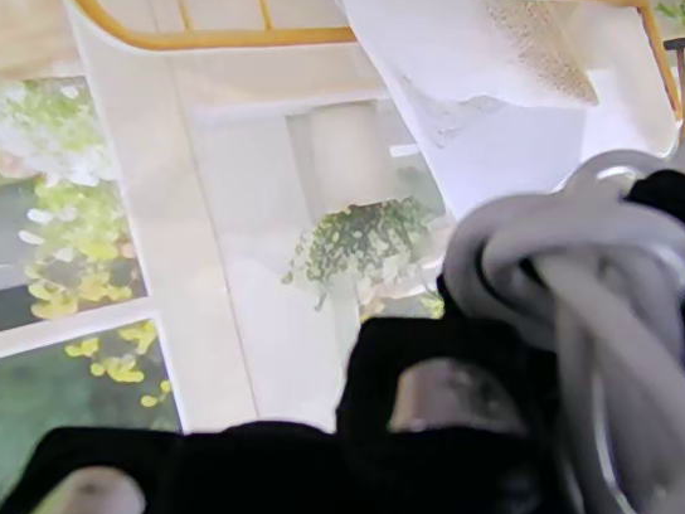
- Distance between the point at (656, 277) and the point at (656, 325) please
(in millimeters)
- Estimated: 6 millimetres.
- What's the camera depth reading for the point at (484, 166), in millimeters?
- That's 514 millimetres.
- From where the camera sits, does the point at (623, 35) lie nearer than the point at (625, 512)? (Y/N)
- N
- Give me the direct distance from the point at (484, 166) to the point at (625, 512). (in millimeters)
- 457 millimetres or so.
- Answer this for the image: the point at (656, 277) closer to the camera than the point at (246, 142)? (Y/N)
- Y
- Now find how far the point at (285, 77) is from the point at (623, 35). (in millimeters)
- Just about 324 millimetres.
